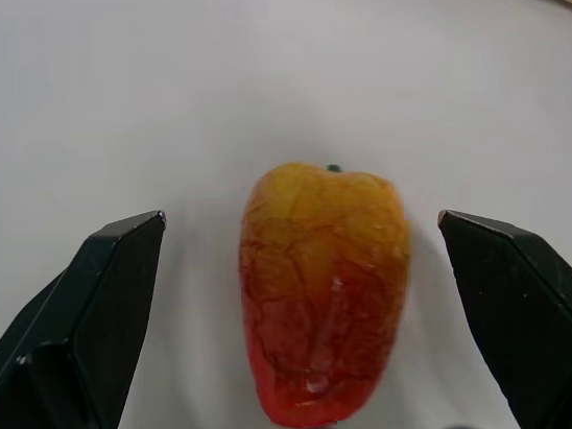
camera to the small red-and-yellow apple-like fruit at (323, 291) distance pls Answer: 9.3 cm
How far is the spot at pixel (57, 308) away from the small red-and-yellow apple-like fruit at (323, 291)? Answer: 5.3 cm
Depth of the spot at pixel (57, 308) from the viewer? Answer: 6.1 cm
Between the spot at pixel (539, 323) and the spot at pixel (318, 281), which is at greater depth? Answer: the spot at pixel (318, 281)
Range to the spot at pixel (256, 228)? Answer: 10.3 cm
Please give distance of the spot at pixel (539, 323) from the spot at pixel (256, 228). Answer: 6.2 cm
